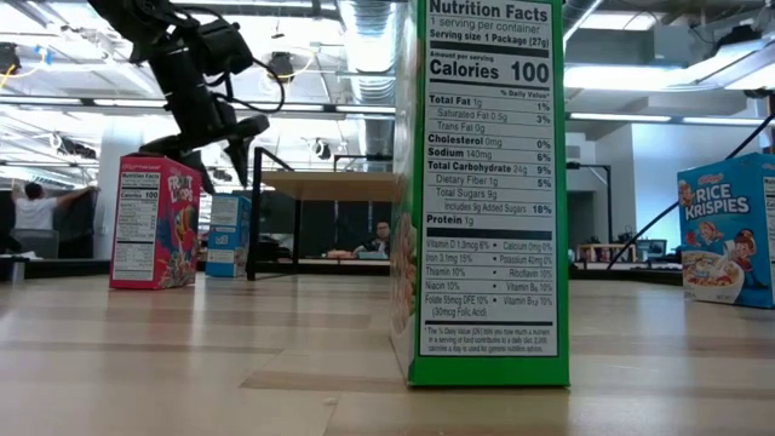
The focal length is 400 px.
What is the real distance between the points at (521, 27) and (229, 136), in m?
0.409
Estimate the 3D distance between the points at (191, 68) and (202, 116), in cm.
6.4
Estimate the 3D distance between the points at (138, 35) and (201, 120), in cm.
12.6
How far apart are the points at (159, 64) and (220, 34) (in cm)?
10.4
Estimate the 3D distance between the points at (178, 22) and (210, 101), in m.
0.101
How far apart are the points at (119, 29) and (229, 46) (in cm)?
13.3
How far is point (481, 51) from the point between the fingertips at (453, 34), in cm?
3.6
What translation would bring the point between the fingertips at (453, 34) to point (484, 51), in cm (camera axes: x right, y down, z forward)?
3.5, 1.2, 1.2
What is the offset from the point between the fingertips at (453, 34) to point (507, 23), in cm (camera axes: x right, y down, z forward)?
6.1, -2.0, 1.7
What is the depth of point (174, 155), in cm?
57.2
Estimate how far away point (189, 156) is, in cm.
58.1
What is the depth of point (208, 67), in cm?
56.0
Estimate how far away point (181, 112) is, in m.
0.537
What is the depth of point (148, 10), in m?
0.486
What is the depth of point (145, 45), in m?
0.499
